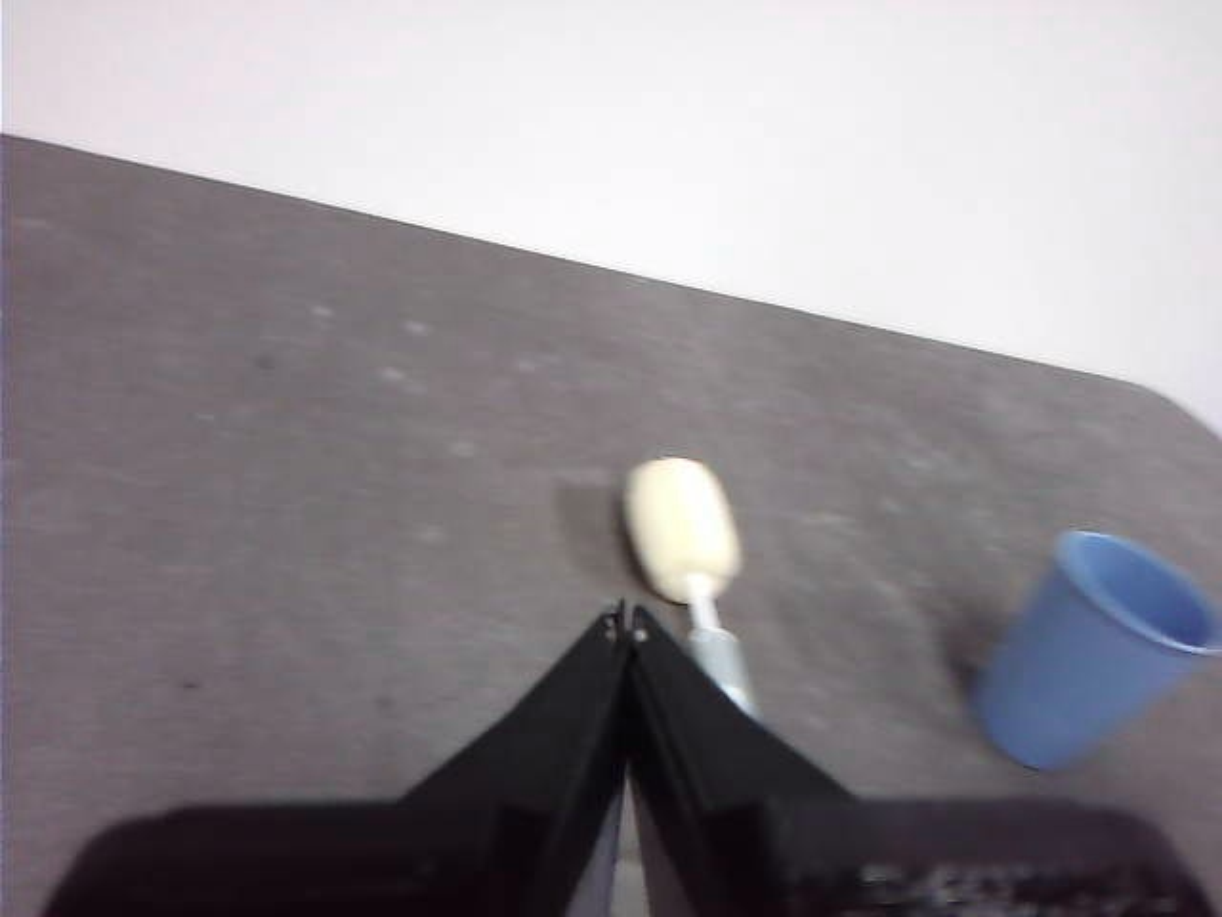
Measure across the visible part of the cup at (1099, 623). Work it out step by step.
Physical size ≈ 12.3 cm
Edges: (977, 716), (1174, 568)
Apparent size = √((1174 − 977)² + (716 − 568)²) = 246 px
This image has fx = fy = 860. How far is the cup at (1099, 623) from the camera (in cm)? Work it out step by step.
Depth = focal length × physical size ÷ apparent size = 860 × 12.3 ÷ 246 = 43.0 cm
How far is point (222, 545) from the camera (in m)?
0.389
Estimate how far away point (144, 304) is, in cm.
52.4
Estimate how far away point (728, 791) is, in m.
0.079
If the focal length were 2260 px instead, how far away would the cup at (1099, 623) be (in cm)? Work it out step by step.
Depth = focal length × physical size ÷ apparent size = 2260 × 12.3 ÷ 246 = 113.0 cm
